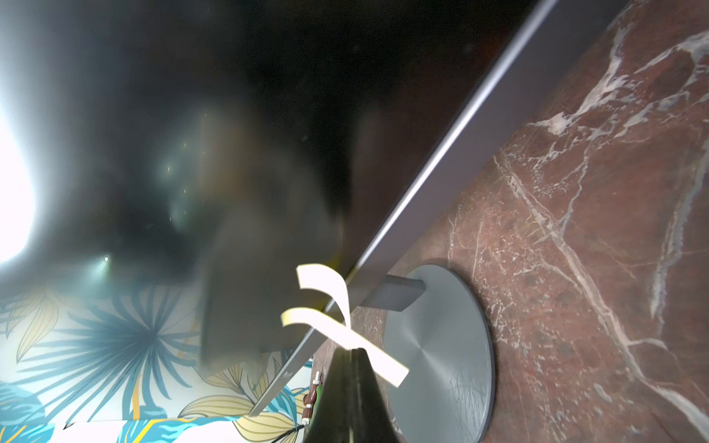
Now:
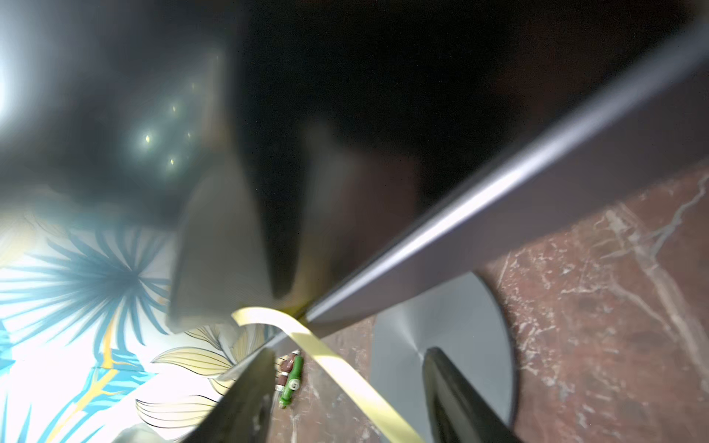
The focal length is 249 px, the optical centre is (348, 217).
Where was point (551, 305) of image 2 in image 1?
[509, 287]
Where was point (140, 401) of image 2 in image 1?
out of view
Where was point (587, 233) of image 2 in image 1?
[523, 227]
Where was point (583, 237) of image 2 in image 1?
[521, 231]
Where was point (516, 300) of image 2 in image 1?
[486, 288]
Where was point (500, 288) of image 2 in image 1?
[474, 281]
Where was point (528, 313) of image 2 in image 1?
[495, 297]
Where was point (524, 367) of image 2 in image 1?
[498, 339]
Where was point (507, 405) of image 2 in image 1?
[489, 373]
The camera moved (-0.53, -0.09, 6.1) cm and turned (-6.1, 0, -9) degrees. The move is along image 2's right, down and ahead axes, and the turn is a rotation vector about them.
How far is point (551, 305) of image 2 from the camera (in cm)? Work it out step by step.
Match in image 1: (509, 287)
Lens distortion: small
Corrected for the turn = (509, 287) rotated by (6.1, 0, 9) degrees = (494, 283)
Disparity in x = 494 - 551 = -57 px
Pixels from centre = 494 - 348 = 146 px
Depth = (focal length * move right - pixels from centre * move ahead) / disparity = (249 * (-0.53) - 146 * 6.1) / (-57) = (-131.97 - 890.6) / (-57) = -1022.57 / (-57) = 17.9 cm
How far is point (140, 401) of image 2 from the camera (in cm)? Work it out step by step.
Match in image 1: out of view, so can't triangulate
Depth ~ 62.7 cm
